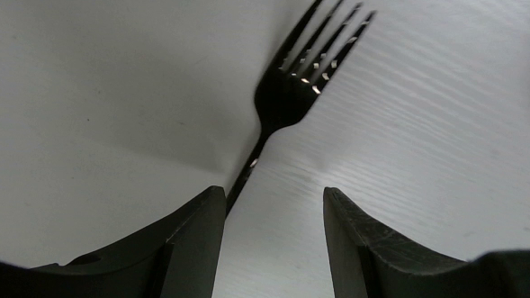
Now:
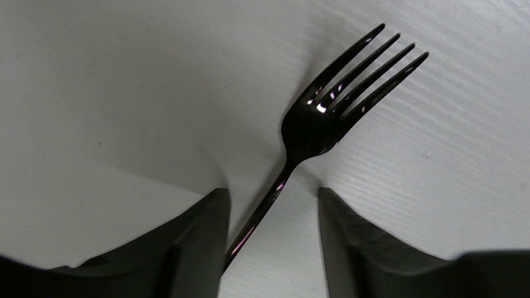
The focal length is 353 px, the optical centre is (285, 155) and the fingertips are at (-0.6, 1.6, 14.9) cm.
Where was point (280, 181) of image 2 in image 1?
[255, 154]
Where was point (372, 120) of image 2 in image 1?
[339, 89]
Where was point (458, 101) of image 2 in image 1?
[419, 67]
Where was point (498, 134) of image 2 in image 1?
[461, 99]
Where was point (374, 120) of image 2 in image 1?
[341, 89]
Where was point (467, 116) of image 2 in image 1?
[430, 83]
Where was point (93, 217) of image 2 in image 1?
[84, 193]
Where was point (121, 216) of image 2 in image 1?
[111, 191]
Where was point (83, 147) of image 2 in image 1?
[73, 123]
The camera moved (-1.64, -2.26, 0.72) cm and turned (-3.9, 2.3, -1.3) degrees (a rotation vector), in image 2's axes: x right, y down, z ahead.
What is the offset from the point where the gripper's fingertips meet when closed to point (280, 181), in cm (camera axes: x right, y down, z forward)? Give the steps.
Same point in image 1: (255, 154)
Lens distortion: small
With the camera's turn undone = (255, 154) rotated by (3.9, -2.3, 1.3) degrees = (241, 129)
Parallax in y = 129 - 181 = -52 px
Pixels from centre = 129 - 155 = -26 px
Depth = (focal length · move down - pixels from centre · move ahead) / parallax = (353 · (-2.26) - (-26) · 0.72) / (-52) = (-797.78 - (-18.72)) / (-52) = -779.06 / (-52) = 15.0 cm
Right of the camera = (x - centre x) · depth / focal length = (280 - 285) · 15.0 / 353 = -0.2 cm
Down from the camera = (y - centre y) · depth / focal length = (181 - 155) · 15.0 / 353 = 1.1 cm
Offset = (right, down, depth) - fingertips = (-0.2, 1.1, 15.0) - (-0.6, 1.6, 14.9) = (0.4, -0.5, 0.1) cm
Between the fingers? yes
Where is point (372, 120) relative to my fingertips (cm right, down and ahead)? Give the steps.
Same point in image 1: (339, 89)
Lens distortion: small
With the camera's turn undone = (339, 89) rotated by (3.9, -2.3, 1.3) degrees = (327, 65)
Parallax in y = 65 - 120 = -55 px
Pixels from centre = 65 - 155 = -90 px
Depth = (focal length · move down - pixels from centre · move ahead) / parallax = (353 · (-2.26) - (-90) · 0.72) / (-55) = (-797.78 - (-64.8)) / (-55) = -732.98 / (-55) = 13.3 cm
Right of the camera = (x - centre x) · depth / focal length = (372 - 285) · 13.3 / 353 = 3.3 cm
Down from the camera = (y - centre y) · depth / focal length = (120 - 155) · 13.3 / 353 = -1.3 cm
Offset = (right, down, depth) - fingertips = (3.3, -1.3, 13.3) - (-0.6, 1.6, 14.9) = (3.9, -2.9, -1.6) cm
Between the fingers? no
